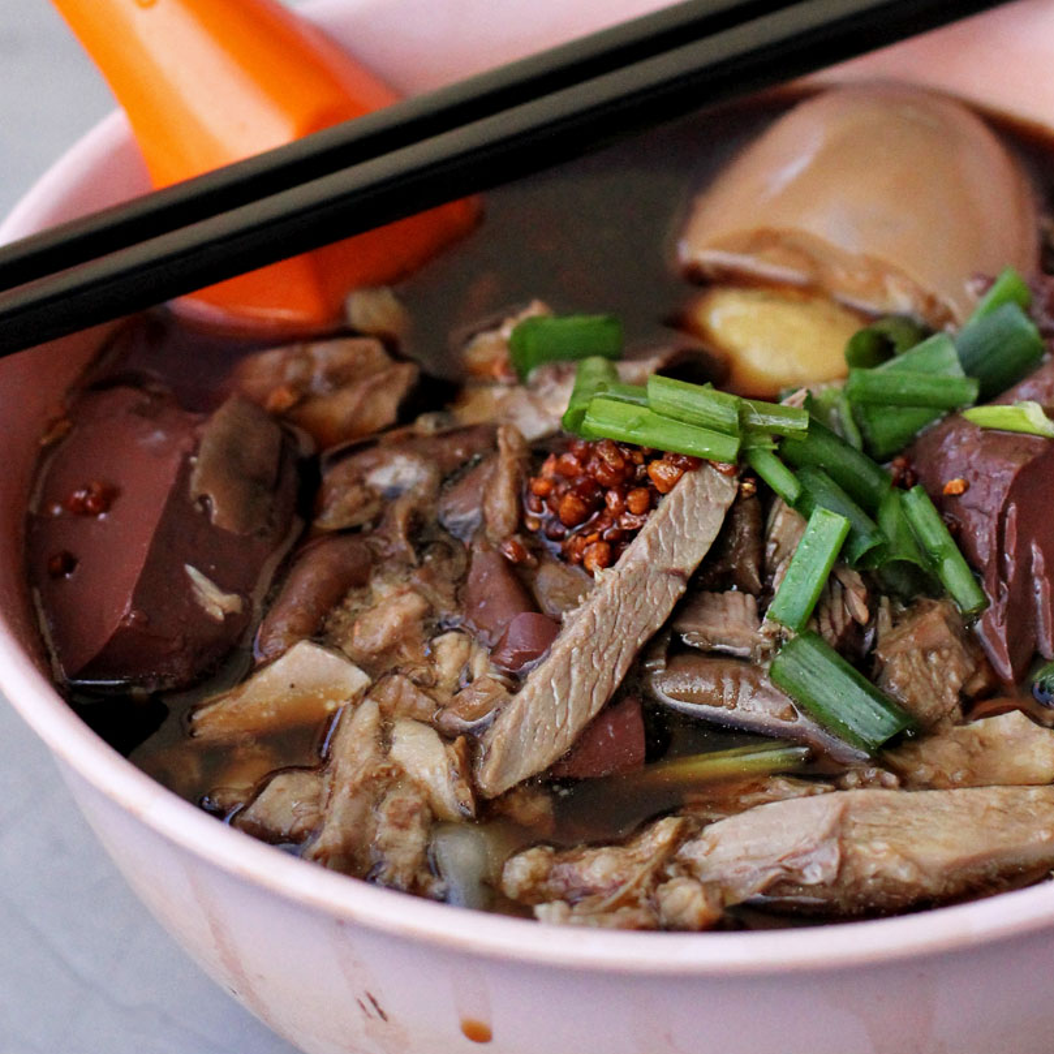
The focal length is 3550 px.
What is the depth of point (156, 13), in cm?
42.2
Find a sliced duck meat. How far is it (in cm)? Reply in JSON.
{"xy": [900, 846], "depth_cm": 34.4}
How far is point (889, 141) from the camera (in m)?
0.424
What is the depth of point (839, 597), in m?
0.372
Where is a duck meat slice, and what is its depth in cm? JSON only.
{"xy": [607, 632], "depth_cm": 36.7}
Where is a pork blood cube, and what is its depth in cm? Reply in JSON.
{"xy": [156, 533], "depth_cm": 37.8}
